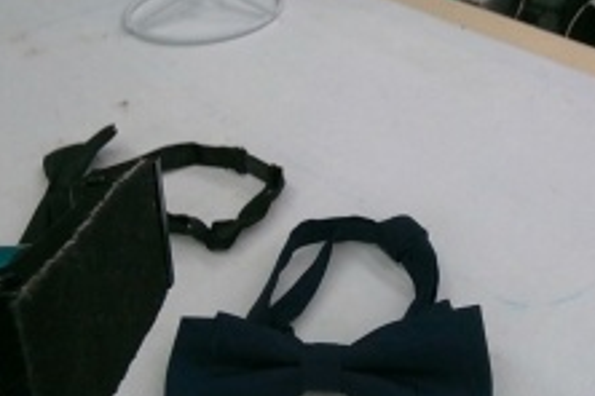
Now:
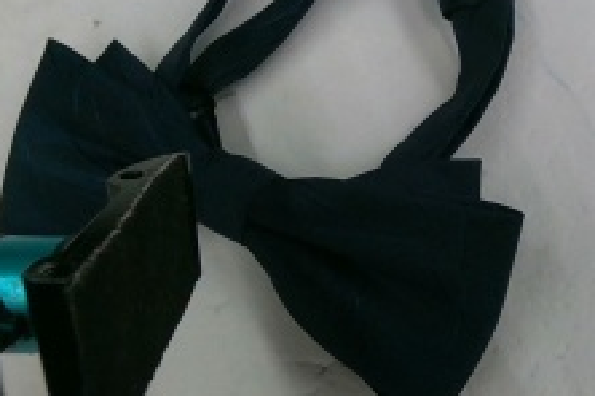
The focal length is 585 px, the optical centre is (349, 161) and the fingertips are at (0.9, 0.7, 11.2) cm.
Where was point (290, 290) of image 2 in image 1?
out of view
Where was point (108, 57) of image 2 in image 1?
[223, 315]
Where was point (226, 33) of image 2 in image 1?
[283, 295]
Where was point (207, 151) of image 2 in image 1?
[300, 344]
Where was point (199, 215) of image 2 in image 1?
[309, 385]
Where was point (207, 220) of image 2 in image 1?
[316, 386]
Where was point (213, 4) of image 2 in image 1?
[271, 282]
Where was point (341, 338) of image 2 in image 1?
out of view
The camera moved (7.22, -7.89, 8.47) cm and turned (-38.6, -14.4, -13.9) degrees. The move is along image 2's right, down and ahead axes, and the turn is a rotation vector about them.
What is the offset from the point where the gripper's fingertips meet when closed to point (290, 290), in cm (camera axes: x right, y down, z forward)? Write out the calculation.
Match in image 1: out of view, so can't triangulate
Depth by eye ≈ 12.4 cm
Right of the camera = (x - centre x) · depth / focal length = (290 - 349) · 12.4 / 585 = -1.3 cm
Down from the camera = (y - centre y) · depth / focal length = (290 - 161) · 12.4 / 585 = 2.7 cm
From the fingertips = (right, down, depth) - fingertips = (-1.3, 2.7, 12.4) - (0.9, 0.7, 11.2) = (-2.2, 2.0, 1.2) cm
Would the fingertips close on that exact spot? no
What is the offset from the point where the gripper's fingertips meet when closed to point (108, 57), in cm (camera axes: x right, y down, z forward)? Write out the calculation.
Match in image 1: (223, 315)
Lens distortion: small
Corrected for the turn = (223, 315) rotated by (38.6, 14.4, 13.9) degrees = (390, -113)
Shift in x = 390 - 108 = 282 px
Pixels from centre = 390 - 349 = 41 px
Depth = (focal length · move right - pixels from centre · move ahead) / shift = (585 · 7.22 - 41 · 8.47) / 282 = (4223.7 - 347.27) / 282 = 3876.43 / 282 = 13.7 cm
Right of the camera = (x - centre x) · depth / focal length = (108 - 349) · 13.7 / 585 = -5.6 cm
Down from the camera = (y - centre y) · depth / focal length = (57 - 161) · 13.7 / 585 = -2.4 cm
From the fingertips = (right, down, depth) - fingertips = (-5.6, -2.4, 13.7) - (0.9, 0.7, 11.2) = (-6.5, -3.1, 2.5) cm
Would the fingertips close on that exact spot? no
